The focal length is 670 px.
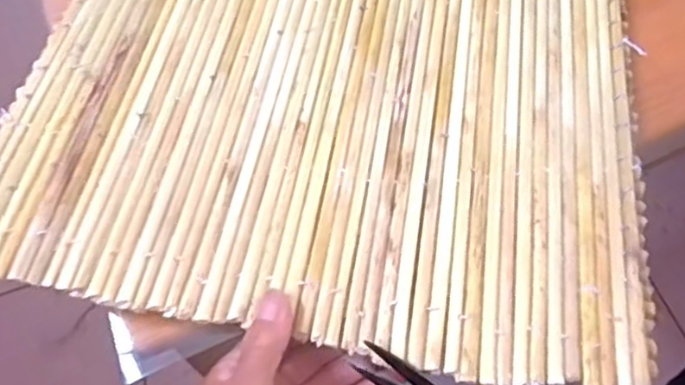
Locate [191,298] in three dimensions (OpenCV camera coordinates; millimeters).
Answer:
(-74, 52, 355)

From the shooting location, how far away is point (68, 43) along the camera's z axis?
1.385ft

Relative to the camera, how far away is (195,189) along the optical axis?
381 mm

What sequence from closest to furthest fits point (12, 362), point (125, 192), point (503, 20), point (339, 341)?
point (339, 341), point (125, 192), point (503, 20), point (12, 362)

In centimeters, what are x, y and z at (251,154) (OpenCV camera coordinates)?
(-5.0, -2.3, 38.9)

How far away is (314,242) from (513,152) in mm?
127

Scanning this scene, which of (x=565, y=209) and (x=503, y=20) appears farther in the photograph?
(x=503, y=20)

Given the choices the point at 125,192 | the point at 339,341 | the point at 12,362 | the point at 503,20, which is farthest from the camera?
the point at 12,362

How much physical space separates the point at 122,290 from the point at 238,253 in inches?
2.31

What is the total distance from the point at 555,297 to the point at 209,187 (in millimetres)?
196

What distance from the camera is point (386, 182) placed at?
0.38 meters

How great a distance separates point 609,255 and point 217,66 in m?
0.26

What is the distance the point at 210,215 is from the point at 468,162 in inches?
5.79

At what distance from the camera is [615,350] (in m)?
0.34

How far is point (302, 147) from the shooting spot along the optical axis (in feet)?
1.28

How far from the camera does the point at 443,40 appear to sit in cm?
42.3

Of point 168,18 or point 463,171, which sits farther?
point 168,18

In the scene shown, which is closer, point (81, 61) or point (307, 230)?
point (307, 230)

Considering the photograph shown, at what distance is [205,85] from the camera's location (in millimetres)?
411

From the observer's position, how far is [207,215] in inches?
14.77

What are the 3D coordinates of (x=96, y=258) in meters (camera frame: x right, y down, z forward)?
(-0.124, 0.032, 0.364)

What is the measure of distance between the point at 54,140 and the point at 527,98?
0.28 meters

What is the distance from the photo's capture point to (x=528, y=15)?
0.43 metres
